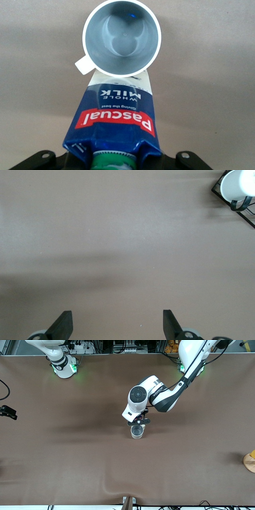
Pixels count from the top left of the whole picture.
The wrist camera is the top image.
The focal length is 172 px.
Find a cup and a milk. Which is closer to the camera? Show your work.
Cup: pixel (121, 36), depth ≈ 26.8 cm
Milk: pixel (115, 121), depth ≈ 11.4 cm
Depths: 11.4 < 26.8
Closer: milk
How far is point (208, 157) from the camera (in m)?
0.338
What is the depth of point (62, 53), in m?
0.280
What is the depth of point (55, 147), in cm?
34.5
